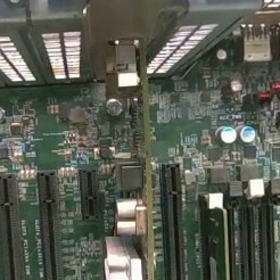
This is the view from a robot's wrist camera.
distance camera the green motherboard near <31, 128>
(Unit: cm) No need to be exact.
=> 22cm
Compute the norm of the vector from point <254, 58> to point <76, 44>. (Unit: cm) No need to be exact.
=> 11cm
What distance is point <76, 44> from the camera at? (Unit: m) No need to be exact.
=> 0.15m
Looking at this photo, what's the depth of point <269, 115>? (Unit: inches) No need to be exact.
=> 9in
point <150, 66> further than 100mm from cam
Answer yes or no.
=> yes
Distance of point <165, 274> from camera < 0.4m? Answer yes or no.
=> yes
